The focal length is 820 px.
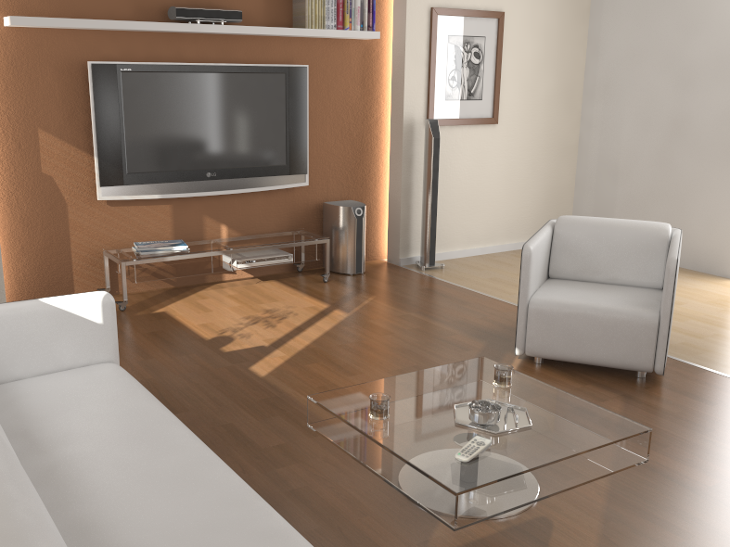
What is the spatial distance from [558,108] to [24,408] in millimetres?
5677

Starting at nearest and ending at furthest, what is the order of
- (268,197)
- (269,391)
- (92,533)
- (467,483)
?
(92,533) → (467,483) → (269,391) → (268,197)

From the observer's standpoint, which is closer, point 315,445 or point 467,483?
point 467,483

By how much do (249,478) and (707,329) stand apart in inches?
129

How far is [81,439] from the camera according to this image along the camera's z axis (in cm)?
257

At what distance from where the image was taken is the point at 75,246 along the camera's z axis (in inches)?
215

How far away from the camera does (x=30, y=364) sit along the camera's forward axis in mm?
3109

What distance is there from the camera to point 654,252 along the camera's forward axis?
461 centimetres

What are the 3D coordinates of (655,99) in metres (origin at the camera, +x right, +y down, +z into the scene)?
(2.37, -1.42, 6.82)

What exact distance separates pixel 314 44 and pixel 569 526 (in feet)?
14.2

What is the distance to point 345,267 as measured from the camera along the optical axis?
6338 millimetres

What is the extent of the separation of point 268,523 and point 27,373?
1.48m

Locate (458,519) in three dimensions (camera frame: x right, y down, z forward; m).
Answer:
(0.29, 0.76, 2.53)

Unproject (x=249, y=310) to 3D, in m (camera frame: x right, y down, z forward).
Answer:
(-0.76, 0.24, 5.37)

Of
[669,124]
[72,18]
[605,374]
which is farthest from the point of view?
[669,124]

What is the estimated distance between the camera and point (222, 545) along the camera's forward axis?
2000 mm

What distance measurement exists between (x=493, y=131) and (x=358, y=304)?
2.29 meters

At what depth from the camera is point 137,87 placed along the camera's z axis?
5.39 meters

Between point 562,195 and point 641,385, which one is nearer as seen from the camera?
point 641,385

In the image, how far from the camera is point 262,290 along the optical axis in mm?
5852

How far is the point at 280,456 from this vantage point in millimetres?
3314

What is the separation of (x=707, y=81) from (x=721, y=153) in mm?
566

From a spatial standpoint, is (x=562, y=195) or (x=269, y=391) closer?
(x=269, y=391)
